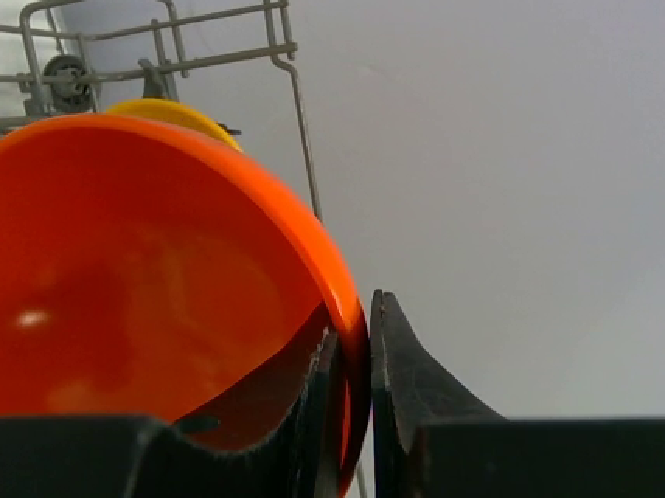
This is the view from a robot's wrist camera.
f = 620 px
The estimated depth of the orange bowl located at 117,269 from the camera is 0.18 meters.
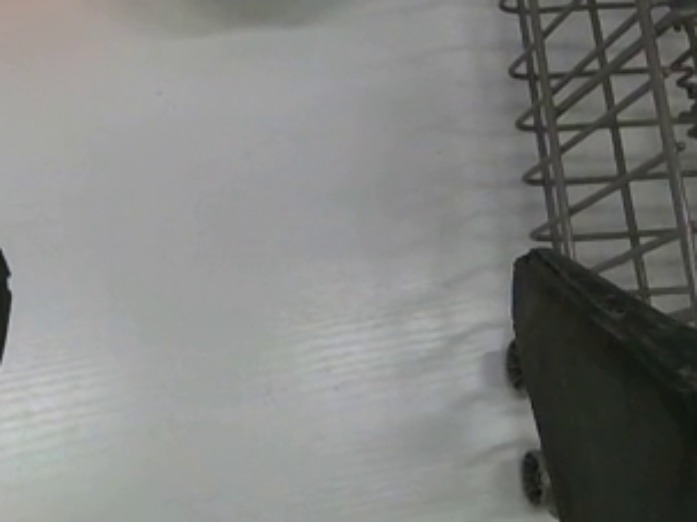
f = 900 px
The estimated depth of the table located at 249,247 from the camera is 0.44 meters.
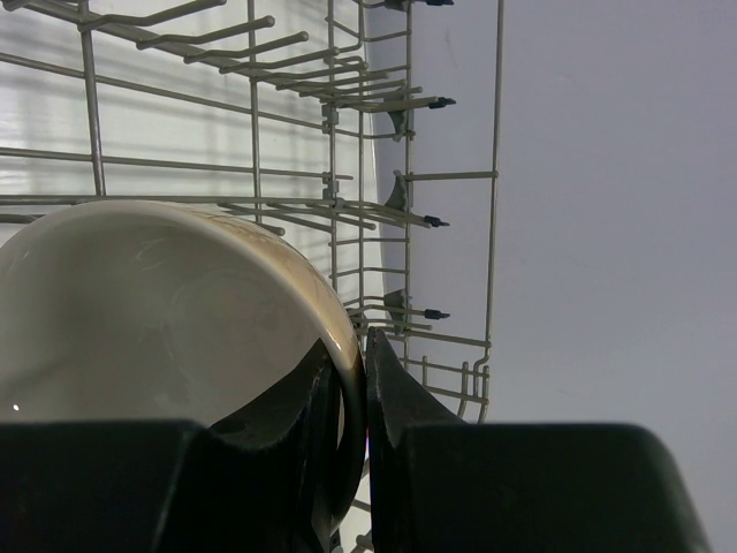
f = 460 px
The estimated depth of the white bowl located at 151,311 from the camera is 0.16 meters.
